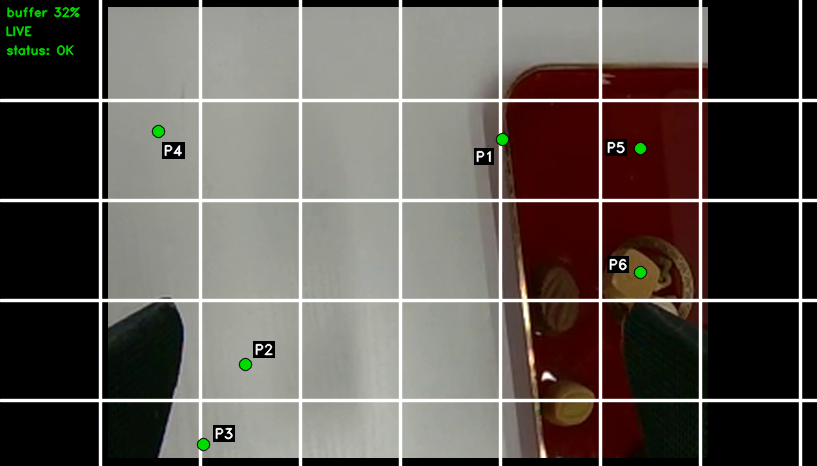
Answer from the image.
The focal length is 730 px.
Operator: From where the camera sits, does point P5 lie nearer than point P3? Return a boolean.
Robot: false
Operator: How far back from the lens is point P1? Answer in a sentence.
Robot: It's about 14.4 in away.
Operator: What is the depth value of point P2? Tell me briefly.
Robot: Maybe 13.3 in.
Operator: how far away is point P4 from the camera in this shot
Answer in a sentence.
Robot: I'd estimate 13.5 in.
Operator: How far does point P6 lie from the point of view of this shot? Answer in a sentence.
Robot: I'd say 14.9 in.
